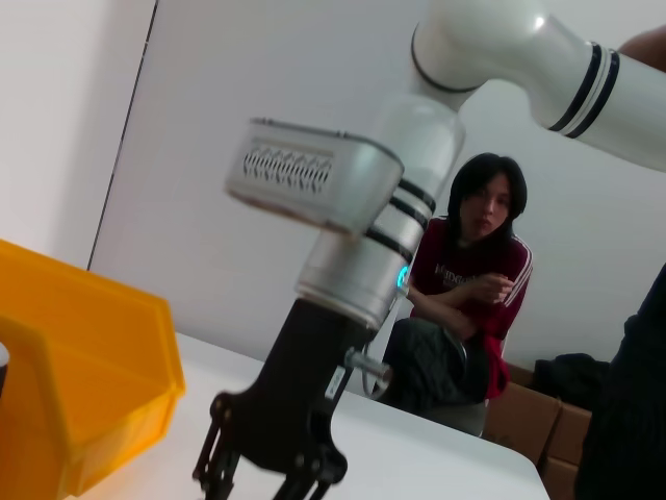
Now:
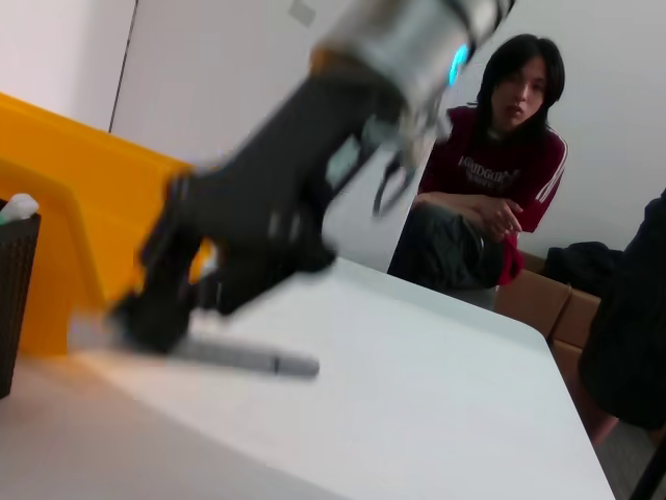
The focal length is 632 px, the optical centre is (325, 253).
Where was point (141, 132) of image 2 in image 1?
[123, 260]
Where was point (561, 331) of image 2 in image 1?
[554, 448]
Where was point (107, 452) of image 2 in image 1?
out of view
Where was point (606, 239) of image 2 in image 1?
[591, 350]
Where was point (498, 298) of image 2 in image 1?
[488, 414]
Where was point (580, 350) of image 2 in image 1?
[576, 468]
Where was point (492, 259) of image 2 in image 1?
[479, 374]
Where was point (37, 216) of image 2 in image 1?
[5, 366]
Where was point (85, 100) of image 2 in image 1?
[68, 230]
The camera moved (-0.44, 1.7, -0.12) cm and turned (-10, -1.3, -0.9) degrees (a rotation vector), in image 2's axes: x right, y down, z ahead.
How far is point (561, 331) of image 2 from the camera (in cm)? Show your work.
Same point in image 1: (554, 448)
Lens distortion: small
Corrected for the turn = (554, 448) rotated by (10, 1.3, 0.9) degrees = (559, 337)
Disparity in y = 337 - 331 = 6 px, too small to triangulate
Depth by eye ≈ 257.2 cm
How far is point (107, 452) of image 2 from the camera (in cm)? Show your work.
Same point in image 1: out of view, so can't triangulate
Depth by eye ≈ 34.4 cm
